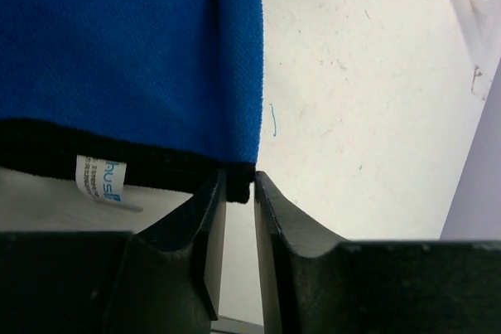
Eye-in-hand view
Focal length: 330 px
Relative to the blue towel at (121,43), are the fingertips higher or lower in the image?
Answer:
Lower
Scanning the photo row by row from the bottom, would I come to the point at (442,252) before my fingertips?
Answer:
Yes
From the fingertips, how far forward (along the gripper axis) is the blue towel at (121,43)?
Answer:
3.7cm
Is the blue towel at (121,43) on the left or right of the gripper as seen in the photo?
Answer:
Left
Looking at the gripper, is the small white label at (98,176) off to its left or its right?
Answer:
Left
